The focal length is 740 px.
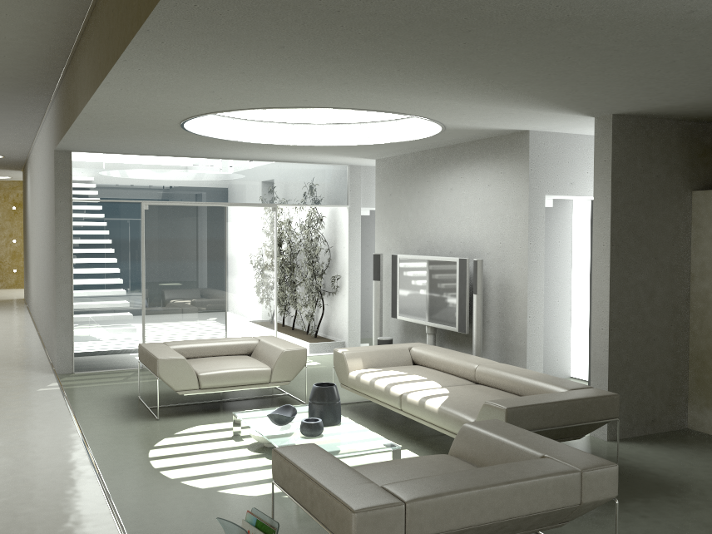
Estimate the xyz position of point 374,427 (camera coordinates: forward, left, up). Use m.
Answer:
(6.53, -0.17, -1.42)

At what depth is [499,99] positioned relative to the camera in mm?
5380

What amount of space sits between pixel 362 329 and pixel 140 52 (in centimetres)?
734

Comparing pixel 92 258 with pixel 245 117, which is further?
pixel 92 258

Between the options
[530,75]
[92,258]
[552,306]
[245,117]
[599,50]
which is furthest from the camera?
[92,258]

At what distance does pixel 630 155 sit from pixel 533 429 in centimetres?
257

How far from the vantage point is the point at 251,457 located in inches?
223

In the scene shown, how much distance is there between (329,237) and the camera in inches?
440

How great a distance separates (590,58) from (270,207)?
251 inches

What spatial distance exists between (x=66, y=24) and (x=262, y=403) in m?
3.92

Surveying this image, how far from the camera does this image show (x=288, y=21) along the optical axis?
135 inches

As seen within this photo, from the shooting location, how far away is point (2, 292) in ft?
69.3

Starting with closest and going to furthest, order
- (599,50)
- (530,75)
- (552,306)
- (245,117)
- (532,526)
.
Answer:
(532,526), (599,50), (530,75), (552,306), (245,117)

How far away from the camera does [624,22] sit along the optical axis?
3.41 metres

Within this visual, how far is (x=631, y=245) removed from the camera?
617 centimetres

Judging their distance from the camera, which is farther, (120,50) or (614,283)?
(614,283)

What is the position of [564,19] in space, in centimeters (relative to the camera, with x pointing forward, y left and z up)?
(337, -96, 114)

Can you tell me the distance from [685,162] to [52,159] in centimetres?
711

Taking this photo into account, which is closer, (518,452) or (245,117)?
(518,452)

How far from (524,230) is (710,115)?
73.8 inches

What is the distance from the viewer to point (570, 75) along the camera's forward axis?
4.56m

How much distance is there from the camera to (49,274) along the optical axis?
32.5 feet

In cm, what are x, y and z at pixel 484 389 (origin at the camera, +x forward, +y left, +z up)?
(612, -106, -102)
